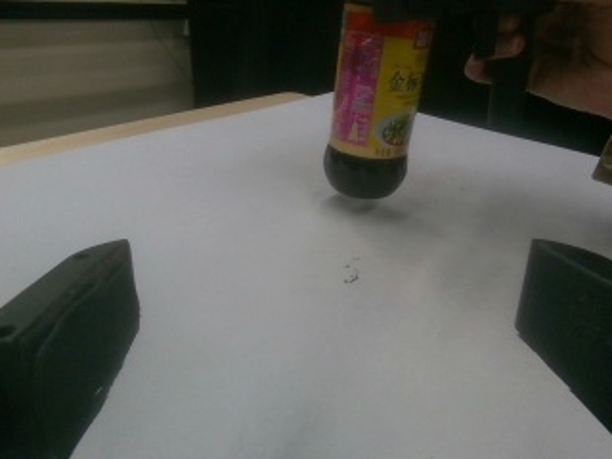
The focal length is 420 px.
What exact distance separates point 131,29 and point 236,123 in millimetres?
1357

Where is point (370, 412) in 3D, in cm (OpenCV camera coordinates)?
(2.8, 8.1, 18.5)

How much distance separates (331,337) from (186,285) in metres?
0.090

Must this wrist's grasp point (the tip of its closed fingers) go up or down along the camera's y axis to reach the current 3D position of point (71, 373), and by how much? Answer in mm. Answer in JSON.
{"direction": "down", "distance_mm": 17}

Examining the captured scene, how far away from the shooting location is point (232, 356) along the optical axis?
7.97 inches

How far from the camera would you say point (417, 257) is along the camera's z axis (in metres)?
0.299

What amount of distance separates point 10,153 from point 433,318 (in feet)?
1.456

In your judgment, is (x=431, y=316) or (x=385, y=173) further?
(x=385, y=173)

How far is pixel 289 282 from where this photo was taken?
0.257 metres

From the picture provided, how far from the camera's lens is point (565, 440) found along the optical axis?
186 mm

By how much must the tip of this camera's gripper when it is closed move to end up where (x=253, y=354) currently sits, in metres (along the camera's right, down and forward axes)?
(-0.031, 0.056, 0.092)

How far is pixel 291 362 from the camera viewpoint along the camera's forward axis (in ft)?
0.669

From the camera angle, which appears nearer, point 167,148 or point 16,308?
point 16,308

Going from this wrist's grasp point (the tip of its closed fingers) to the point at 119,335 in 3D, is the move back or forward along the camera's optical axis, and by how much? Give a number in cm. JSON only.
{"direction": "back", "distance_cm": 3.2}

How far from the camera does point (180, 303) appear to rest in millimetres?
230

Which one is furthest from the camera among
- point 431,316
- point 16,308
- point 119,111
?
point 119,111

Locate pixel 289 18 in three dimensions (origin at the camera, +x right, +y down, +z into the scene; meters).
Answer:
(-0.045, -0.578, 1.125)

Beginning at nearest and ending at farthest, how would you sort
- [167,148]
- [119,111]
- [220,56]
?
1. [167,148]
2. [220,56]
3. [119,111]

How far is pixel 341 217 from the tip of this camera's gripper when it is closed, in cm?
22.4

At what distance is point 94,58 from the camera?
4.888 feet

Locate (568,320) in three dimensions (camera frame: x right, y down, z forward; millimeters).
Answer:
(51, 18, 83)

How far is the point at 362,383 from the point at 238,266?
0.109m

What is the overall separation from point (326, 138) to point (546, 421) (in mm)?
372

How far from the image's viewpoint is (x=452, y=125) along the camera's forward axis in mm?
610

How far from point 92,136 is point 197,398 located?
41.5 cm

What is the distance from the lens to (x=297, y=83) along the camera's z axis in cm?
122.0

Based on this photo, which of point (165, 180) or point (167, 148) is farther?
point (167, 148)
